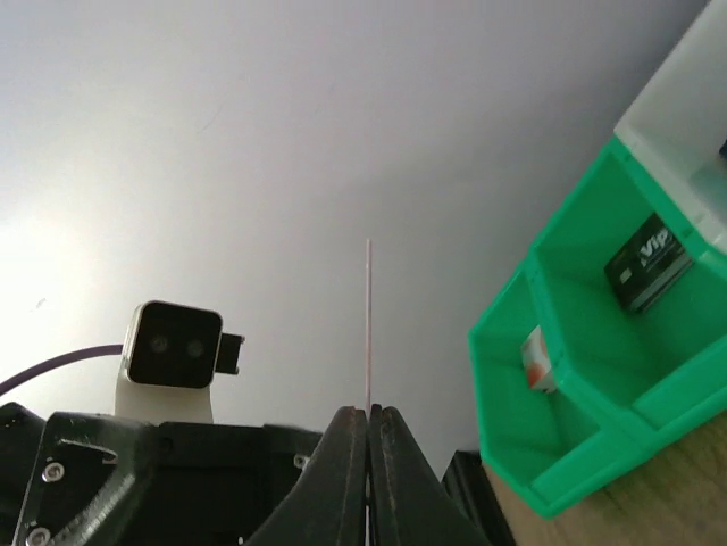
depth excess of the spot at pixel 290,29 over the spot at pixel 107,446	30.0 centimeters
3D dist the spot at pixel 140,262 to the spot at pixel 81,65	21.0 centimeters
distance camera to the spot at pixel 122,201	48.7 centimeters
